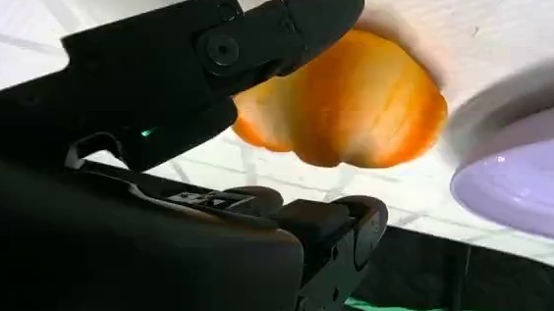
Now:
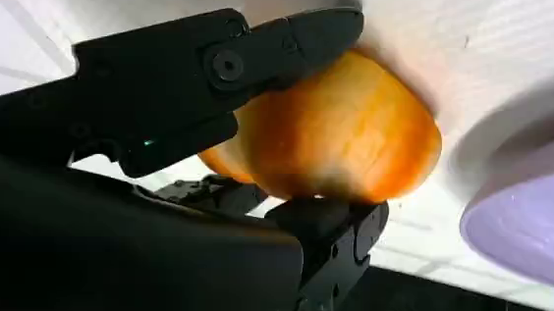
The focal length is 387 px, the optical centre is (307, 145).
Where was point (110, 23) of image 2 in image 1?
[140, 1]
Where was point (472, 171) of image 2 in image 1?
[462, 135]
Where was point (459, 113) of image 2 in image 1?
[459, 88]
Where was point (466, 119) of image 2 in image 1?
[464, 92]
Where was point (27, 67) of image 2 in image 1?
[37, 37]
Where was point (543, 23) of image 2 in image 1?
[542, 19]
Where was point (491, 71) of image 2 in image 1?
[492, 55]
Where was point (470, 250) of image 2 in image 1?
[447, 202]
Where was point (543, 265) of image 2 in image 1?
[514, 213]
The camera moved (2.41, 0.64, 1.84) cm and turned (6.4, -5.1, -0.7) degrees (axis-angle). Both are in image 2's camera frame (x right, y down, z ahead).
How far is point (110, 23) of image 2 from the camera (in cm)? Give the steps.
In image 1: (140, 1)
Lens distortion: small
With the camera's turn undone = (140, 1) rotated by (-6.4, 5.1, 0.7) degrees = (186, 51)
Parallax in x = 186 - 110 = 76 px
Pixels from centre = 186 - 307 = -121 px
Depth = (focal length * move right - pixels from centre * move ahead) / parallax = (387 * 2.41 - (-121) * 1.84) / 76 = (932.67 - (-222.64)) / 76 = 1155.31 / 76 = 15.2 cm
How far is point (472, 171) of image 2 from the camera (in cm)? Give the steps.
In image 1: (462, 135)
Lens distortion: small
With the camera's turn undone = (462, 135) rotated by (-6.4, 5.1, 0.7) degrees = (504, 181)
Parallax in x = 504 - 472 = 32 px
Pixels from centre = 504 - 307 = 197 px
Depth = (focal length * move right - pixels from centre * move ahead) / parallax = (387 * 2.41 - 197 * 1.84) / 32 = (932.67 - 362.48) / 32 = 570.19 / 32 = 17.8 cm
